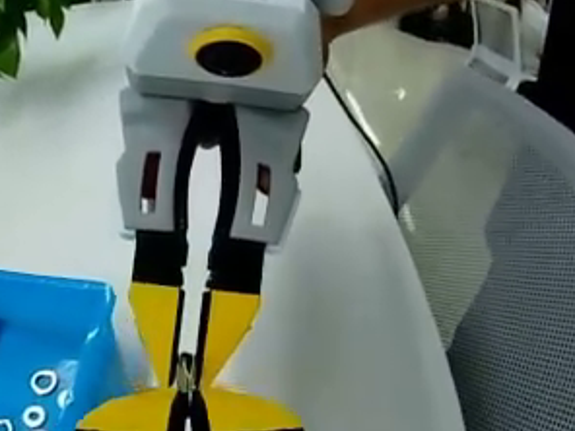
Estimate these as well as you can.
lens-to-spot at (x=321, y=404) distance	24.4 cm
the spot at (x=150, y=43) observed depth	12.3 cm
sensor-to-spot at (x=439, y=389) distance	26.1 cm
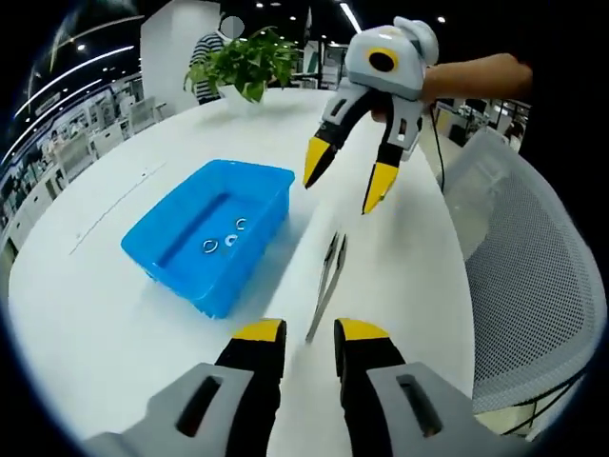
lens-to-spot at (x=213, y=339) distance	13.3 cm
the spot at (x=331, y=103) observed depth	17.8 cm
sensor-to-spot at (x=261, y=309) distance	15.8 cm
